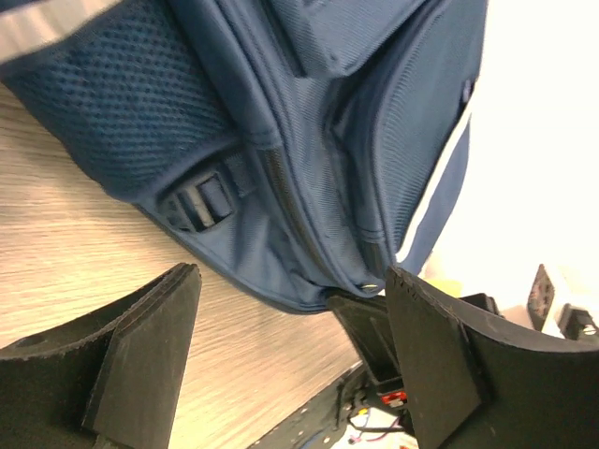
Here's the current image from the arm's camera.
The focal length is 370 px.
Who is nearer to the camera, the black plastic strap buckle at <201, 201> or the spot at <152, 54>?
the spot at <152, 54>
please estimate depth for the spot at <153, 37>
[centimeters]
approximately 12.5 cm
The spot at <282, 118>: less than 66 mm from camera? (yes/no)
no
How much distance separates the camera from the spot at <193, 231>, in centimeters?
approximately 18.1 cm
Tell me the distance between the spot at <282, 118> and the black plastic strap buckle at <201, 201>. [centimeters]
approximately 5.8 cm
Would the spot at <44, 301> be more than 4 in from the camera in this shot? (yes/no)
yes
